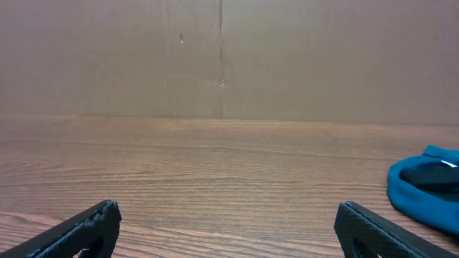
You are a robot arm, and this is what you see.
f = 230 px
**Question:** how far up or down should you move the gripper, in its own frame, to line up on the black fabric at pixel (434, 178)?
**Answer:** 14.1 cm down

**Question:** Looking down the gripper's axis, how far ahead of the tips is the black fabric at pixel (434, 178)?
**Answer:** 21.5 cm

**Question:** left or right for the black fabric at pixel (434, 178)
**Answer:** right

